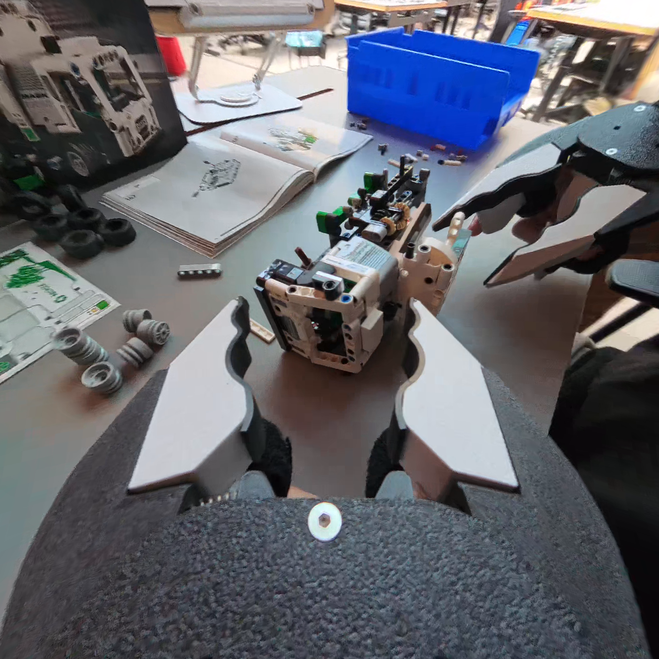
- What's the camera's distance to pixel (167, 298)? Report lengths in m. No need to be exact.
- 0.24 meters.
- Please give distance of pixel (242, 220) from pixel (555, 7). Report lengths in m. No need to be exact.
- 3.52 meters.
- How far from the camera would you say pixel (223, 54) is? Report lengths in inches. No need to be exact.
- 150 inches.
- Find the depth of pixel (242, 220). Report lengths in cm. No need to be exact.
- 31 centimeters.
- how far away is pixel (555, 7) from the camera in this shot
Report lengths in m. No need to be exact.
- 2.14 meters.
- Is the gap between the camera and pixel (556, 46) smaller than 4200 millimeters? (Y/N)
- Y.
